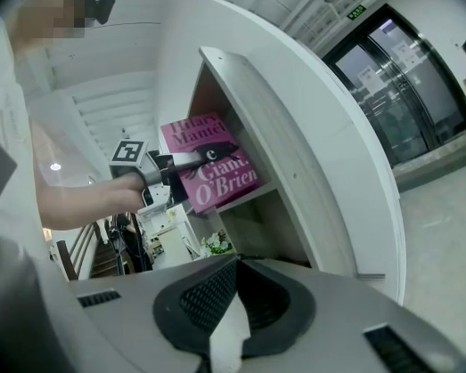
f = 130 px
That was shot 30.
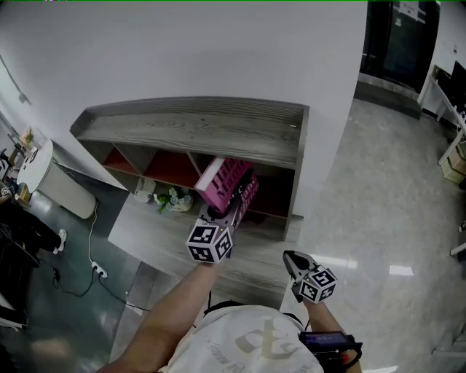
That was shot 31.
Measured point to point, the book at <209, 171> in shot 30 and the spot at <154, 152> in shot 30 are 12.2 cm apart.
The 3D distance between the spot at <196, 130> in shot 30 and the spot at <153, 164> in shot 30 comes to 15.6 cm.
